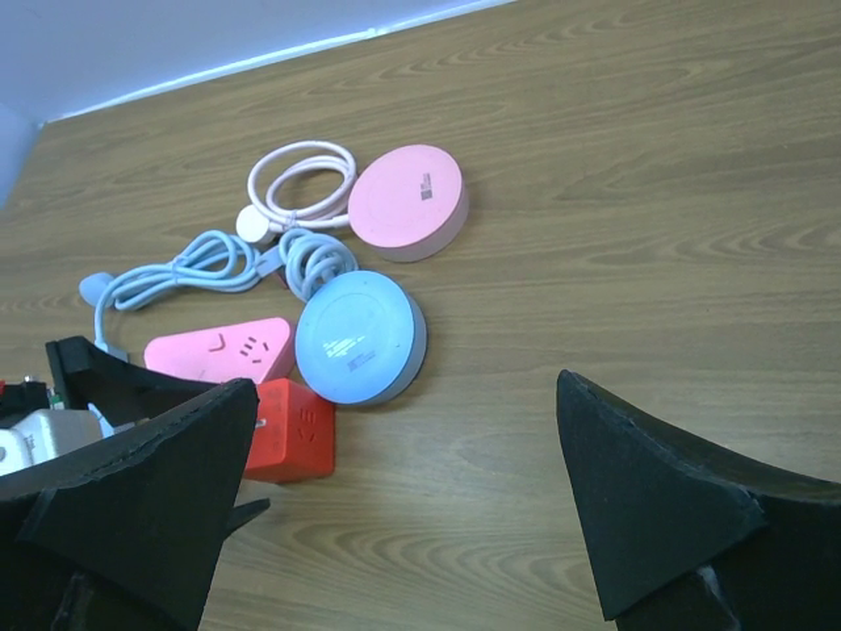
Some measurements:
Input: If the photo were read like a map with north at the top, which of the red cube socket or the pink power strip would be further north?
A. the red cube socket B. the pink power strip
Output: B
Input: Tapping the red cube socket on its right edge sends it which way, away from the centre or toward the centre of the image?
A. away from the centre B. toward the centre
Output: A
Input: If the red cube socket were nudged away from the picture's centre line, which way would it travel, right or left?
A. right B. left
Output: B
